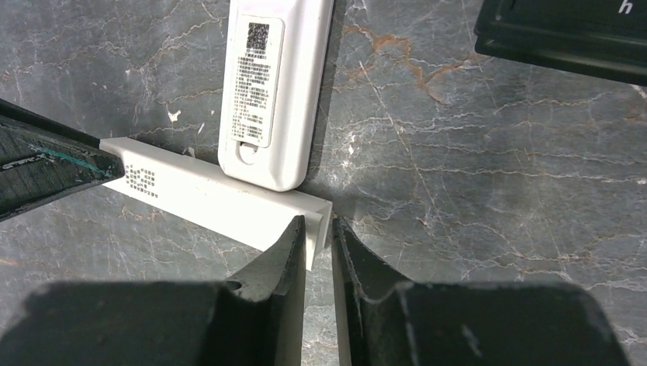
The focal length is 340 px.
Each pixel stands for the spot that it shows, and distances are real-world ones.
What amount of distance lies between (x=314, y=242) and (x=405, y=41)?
96 mm

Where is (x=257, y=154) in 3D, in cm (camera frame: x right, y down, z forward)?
(-3.1, -1.3, 15.8)

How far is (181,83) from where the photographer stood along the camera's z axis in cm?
19.8

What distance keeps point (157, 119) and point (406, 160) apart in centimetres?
15.8

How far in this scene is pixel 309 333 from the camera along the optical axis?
19.6 cm

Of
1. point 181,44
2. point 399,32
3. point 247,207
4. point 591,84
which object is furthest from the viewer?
point 181,44

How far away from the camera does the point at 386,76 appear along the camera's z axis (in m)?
0.149

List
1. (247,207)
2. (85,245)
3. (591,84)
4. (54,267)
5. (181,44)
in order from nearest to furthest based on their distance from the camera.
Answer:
(591,84)
(247,207)
(181,44)
(85,245)
(54,267)

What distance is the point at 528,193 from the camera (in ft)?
0.443

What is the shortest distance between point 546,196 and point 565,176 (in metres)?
0.010

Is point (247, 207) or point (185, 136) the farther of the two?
point (185, 136)

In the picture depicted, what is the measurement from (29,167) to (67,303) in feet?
0.615

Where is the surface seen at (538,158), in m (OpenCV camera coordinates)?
(0.085, -0.010, 0.131)

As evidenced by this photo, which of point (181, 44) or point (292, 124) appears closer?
point (292, 124)

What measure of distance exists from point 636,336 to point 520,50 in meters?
0.120

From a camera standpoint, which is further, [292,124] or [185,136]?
[185,136]

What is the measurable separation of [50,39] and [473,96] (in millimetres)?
287

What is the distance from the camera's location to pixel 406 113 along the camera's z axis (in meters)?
0.149

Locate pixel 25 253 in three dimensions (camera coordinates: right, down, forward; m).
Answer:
(-0.287, 0.068, 0.320)

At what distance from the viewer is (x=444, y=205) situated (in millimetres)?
150

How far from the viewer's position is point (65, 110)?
0.819 ft

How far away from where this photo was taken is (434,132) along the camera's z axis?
145mm

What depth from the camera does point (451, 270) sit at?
15.4cm
